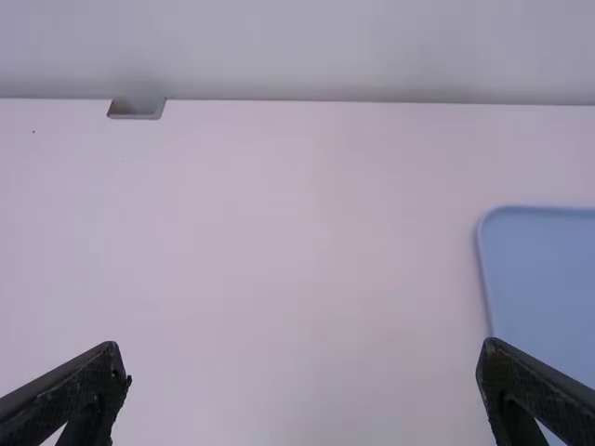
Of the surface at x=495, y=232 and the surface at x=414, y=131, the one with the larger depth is the surface at x=414, y=131.
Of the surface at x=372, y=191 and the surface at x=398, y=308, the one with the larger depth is the surface at x=372, y=191.
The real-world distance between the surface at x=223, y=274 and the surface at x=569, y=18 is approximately 15.7 inches.
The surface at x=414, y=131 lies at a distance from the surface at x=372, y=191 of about 3.7 inches.
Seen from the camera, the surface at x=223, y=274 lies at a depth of 12.6 inches.
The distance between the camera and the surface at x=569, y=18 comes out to 13.4 inches.
